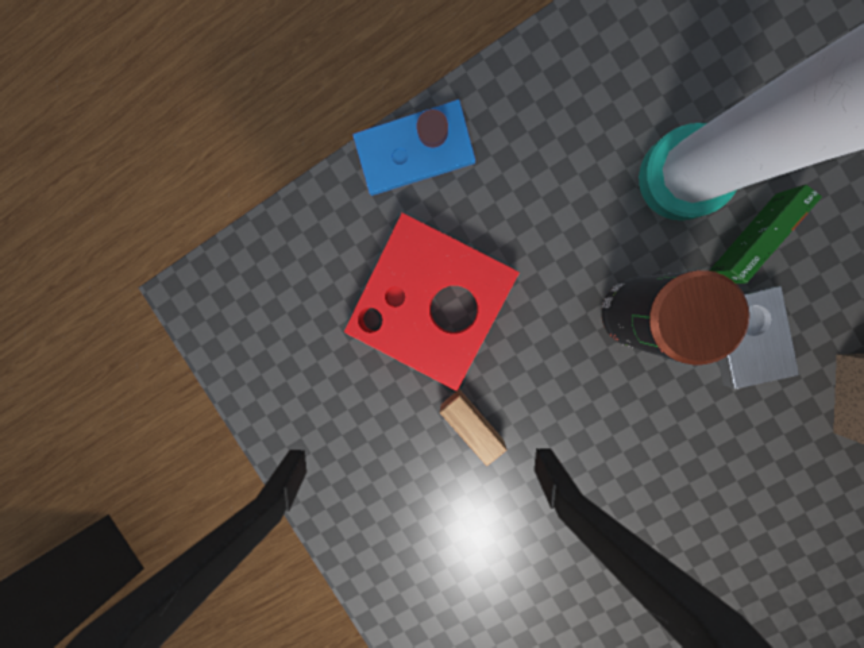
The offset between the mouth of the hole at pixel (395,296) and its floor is 14 mm.
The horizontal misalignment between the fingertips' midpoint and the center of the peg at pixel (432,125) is 231 mm.
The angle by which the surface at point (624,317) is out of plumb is 0°.
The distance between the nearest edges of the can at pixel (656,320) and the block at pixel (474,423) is 160 mm.
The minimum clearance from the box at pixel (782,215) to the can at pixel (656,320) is 44 mm.
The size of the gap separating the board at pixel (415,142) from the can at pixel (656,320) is 196 mm.
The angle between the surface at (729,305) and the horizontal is 0°.
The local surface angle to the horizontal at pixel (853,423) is 90°.
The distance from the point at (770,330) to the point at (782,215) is 110 mm.
